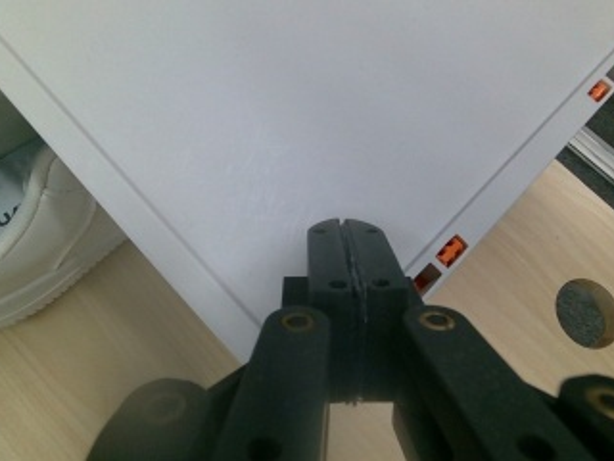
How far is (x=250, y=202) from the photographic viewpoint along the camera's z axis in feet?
0.412

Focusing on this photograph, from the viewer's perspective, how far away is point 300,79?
14.0 centimetres

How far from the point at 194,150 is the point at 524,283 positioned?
10.50 inches

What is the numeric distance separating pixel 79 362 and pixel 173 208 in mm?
207

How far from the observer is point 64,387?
251mm

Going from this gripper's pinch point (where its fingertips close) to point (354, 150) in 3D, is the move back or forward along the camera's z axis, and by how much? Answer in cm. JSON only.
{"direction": "forward", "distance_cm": 2.2}

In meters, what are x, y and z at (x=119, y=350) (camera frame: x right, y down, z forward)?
(-0.118, 0.075, 0.261)

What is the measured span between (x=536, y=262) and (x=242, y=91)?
0.265 m

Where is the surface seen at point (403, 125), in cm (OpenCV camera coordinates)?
(3.2, -3.5, 13.9)

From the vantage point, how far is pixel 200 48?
0.461 ft

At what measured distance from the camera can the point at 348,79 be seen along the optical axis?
14.2 centimetres

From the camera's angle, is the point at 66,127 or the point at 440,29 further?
the point at 440,29

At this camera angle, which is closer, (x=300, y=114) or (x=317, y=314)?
(x=317, y=314)

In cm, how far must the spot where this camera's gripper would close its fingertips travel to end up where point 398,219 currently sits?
2.6

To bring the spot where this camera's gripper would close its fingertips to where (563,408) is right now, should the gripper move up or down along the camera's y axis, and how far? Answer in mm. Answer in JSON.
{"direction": "down", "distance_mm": 18}

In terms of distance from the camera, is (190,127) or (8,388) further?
(8,388)

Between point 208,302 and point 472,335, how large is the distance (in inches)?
2.45

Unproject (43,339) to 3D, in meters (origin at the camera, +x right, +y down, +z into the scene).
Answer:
(-0.165, 0.068, 0.258)

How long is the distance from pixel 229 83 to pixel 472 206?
8.8 centimetres

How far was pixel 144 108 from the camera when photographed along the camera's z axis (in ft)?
0.434

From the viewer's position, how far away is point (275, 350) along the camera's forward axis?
6.4 cm

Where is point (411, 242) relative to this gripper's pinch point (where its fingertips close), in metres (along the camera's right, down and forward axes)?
(0.022, -0.003, 0.006)

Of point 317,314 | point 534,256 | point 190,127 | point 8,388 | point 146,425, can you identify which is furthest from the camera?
point 534,256

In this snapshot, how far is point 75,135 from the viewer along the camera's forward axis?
0.355ft

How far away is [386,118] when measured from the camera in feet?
0.455

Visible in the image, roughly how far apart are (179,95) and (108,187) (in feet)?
0.153

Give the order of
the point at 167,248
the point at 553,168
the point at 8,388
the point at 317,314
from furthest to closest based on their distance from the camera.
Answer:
the point at 553,168 → the point at 8,388 → the point at 167,248 → the point at 317,314
